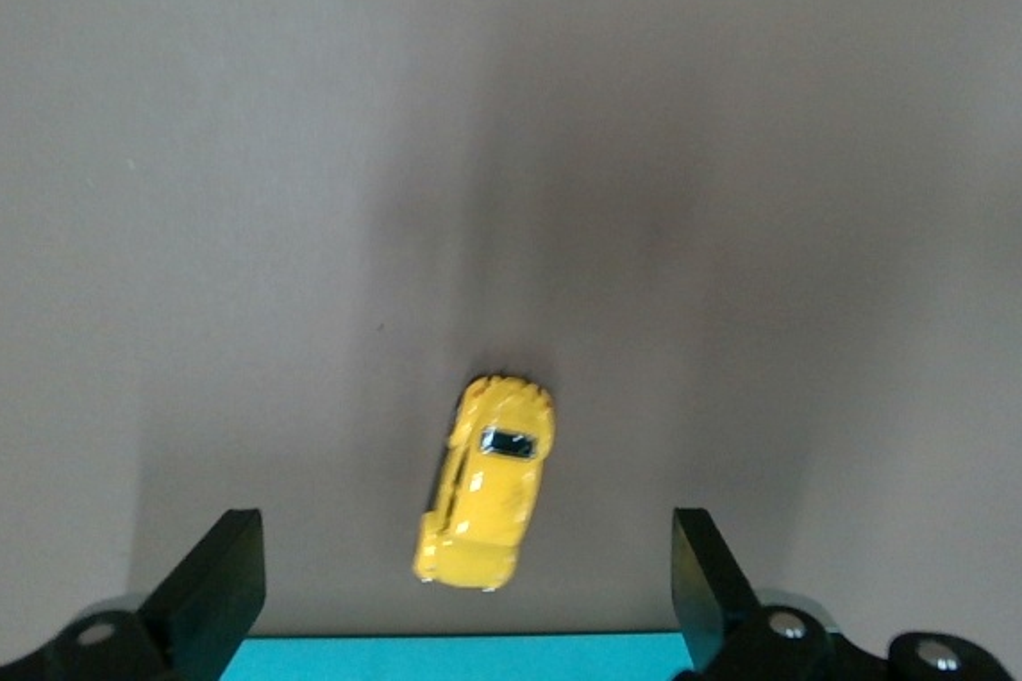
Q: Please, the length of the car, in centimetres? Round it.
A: ~10 cm
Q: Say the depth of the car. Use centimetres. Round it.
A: ~31 cm
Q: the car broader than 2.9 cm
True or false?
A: true
